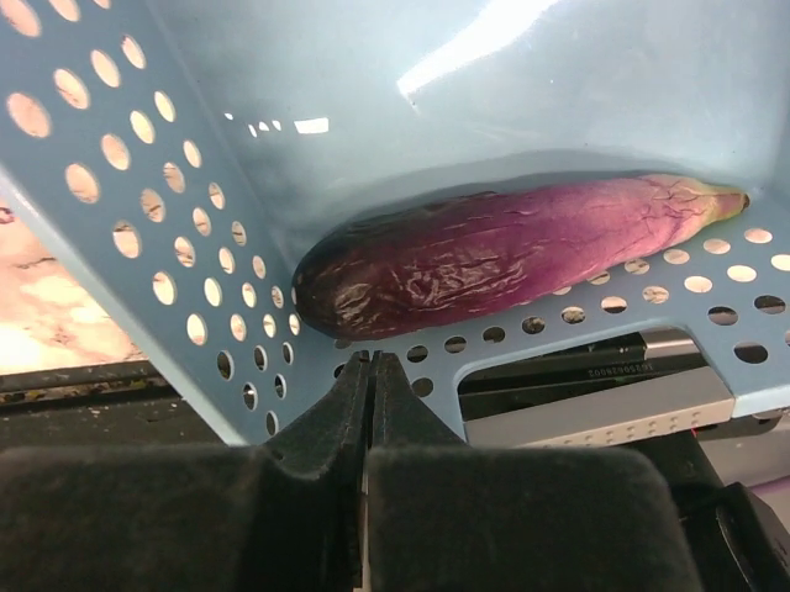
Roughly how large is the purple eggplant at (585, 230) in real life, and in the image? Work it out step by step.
True size: about 17.2 cm
Opposite edges: (296, 296), (746, 195)
Size in pixels = sqrt((746 - 296)^2 + (296 - 195)^2) = 461 px
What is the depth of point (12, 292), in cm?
20.5
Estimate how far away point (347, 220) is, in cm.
18.8
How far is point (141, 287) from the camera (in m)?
0.11
